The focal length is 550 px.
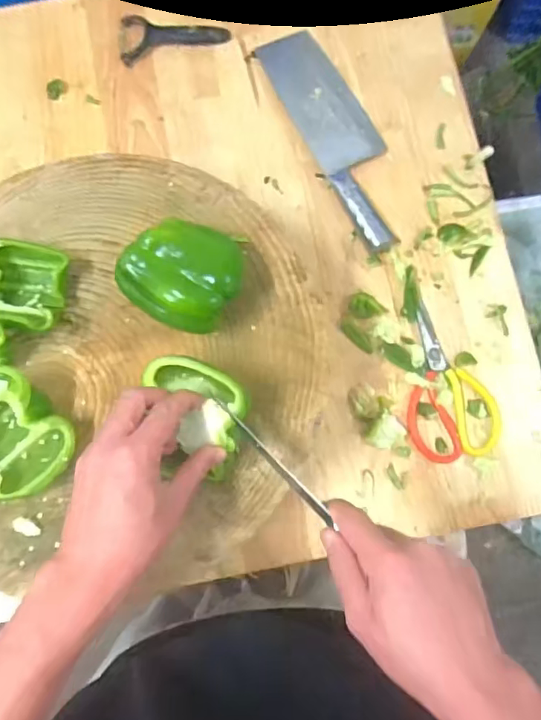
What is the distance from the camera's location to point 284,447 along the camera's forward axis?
1.582ft

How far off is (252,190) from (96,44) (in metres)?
0.29

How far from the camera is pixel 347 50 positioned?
72.4 cm

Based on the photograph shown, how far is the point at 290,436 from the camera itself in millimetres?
484

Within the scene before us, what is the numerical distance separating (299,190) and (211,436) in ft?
1.24

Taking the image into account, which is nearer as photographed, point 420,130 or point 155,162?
point 155,162

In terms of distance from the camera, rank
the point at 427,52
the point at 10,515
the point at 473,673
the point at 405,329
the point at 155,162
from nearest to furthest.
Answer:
the point at 473,673
the point at 10,515
the point at 155,162
the point at 405,329
the point at 427,52

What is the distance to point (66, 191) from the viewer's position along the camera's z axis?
1.736 feet

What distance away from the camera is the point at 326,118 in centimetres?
69.8

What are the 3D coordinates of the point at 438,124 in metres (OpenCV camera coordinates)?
(0.218, -0.306, 0.707)

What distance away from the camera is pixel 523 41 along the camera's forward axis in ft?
5.04

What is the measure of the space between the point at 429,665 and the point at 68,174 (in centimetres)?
50.9

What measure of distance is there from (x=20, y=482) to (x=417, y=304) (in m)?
0.47

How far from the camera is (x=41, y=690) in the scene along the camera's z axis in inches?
12.81

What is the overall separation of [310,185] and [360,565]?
0.48m

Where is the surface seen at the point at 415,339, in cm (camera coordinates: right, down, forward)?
(17.3, -2.4, 65.0)

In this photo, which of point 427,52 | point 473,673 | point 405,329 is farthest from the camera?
point 427,52

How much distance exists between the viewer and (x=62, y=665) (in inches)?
13.17

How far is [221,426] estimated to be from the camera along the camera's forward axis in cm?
44.5

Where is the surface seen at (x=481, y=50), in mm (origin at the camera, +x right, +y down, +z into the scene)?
(616, -906, 1597)

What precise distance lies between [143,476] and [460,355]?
16.80 inches

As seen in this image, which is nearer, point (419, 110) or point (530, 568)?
point (419, 110)

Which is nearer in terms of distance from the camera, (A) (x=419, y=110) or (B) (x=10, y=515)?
(B) (x=10, y=515)
